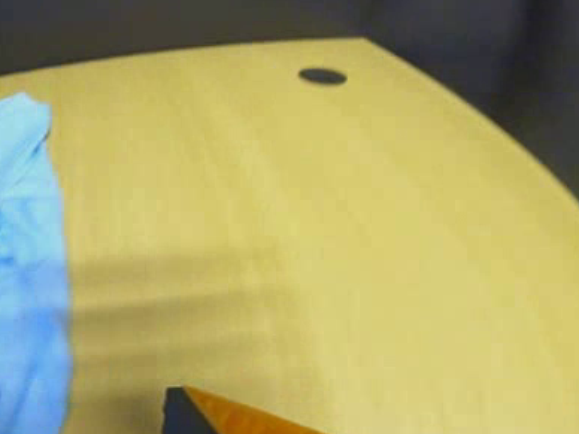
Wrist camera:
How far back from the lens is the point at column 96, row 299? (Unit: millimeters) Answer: Somewhere near 243 mm.
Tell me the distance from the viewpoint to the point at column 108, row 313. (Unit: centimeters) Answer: Roughly 24 cm.
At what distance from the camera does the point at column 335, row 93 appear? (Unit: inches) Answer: Estimated at 21 in.
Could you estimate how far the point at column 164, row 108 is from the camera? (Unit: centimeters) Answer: About 44 cm from the camera.
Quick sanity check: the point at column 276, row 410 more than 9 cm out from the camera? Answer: yes
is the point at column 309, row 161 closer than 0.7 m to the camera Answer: yes
